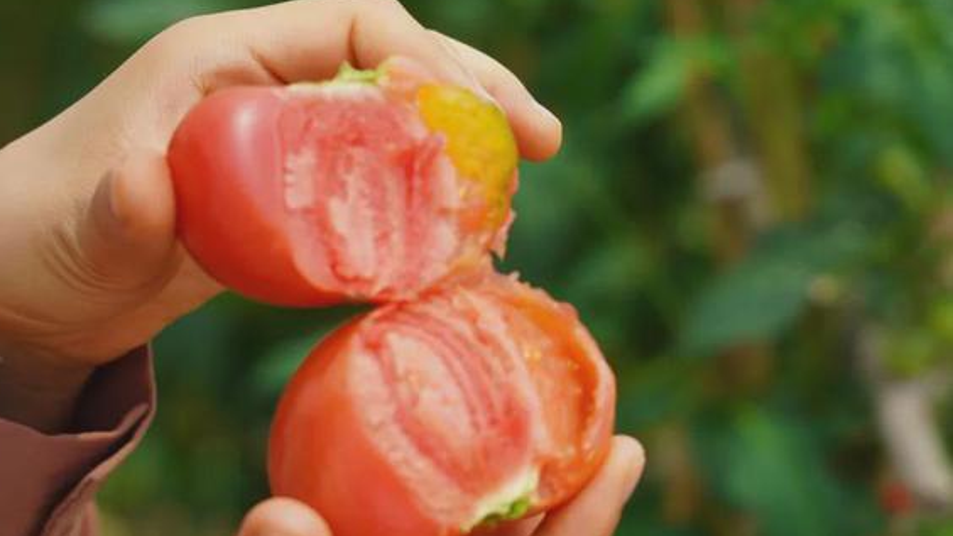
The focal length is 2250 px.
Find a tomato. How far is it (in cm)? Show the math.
Position in the image: (343, 185)
Opposite edges: (178, 195), (516, 175)
Span in pixels = √((516 - 178)² + (195 - 175)²) = 339 px
Real span ≈ 6.5 cm
Distance from the camera = focal length × real span / span in pixels = 2250 × 6.5 / 339 = 43.1 cm
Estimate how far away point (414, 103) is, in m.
0.440
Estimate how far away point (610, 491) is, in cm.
44.5
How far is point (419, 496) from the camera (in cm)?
42.4
